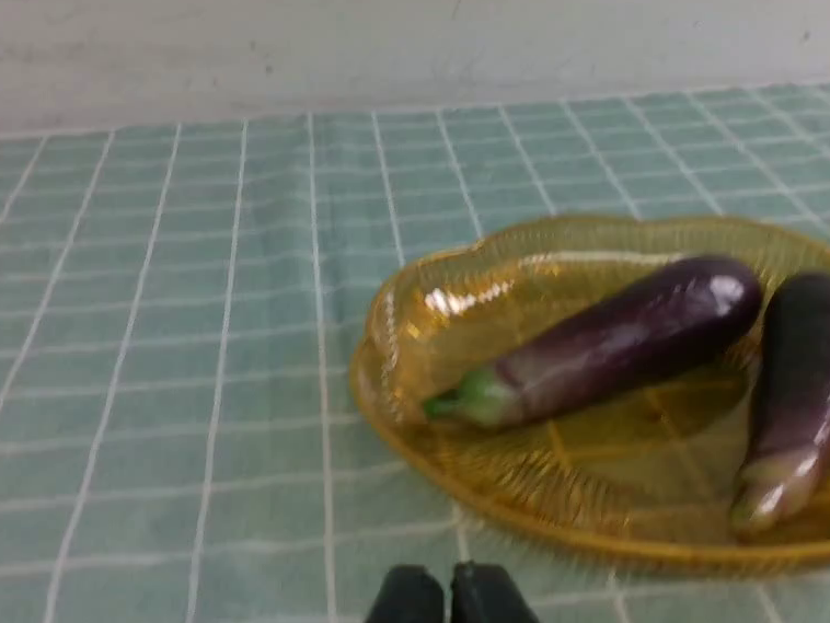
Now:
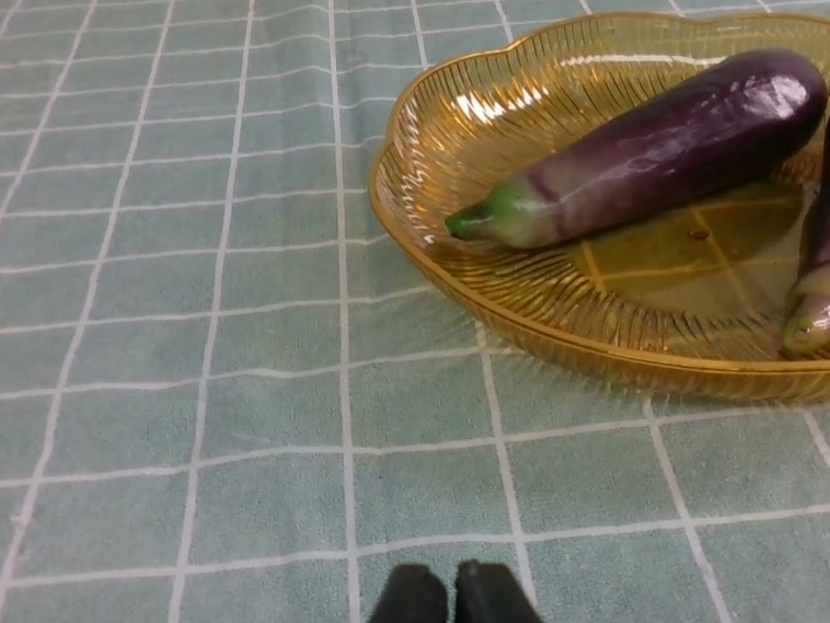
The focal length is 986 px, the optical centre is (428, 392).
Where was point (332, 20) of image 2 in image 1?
[314, 205]
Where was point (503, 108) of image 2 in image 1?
[473, 299]
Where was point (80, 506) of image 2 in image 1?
out of view
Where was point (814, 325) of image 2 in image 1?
[758, 510]
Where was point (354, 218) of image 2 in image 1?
[336, 397]
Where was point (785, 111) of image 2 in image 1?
[724, 309]
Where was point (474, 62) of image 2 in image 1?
[446, 262]
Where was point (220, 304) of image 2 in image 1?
[212, 480]
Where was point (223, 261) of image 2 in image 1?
[215, 438]
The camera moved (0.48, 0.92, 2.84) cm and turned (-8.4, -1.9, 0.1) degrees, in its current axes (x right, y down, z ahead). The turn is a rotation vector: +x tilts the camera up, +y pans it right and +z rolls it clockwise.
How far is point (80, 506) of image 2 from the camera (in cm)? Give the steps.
Same point in image 1: out of view, so can't triangulate
Depth by eye ≈ 29.1 cm
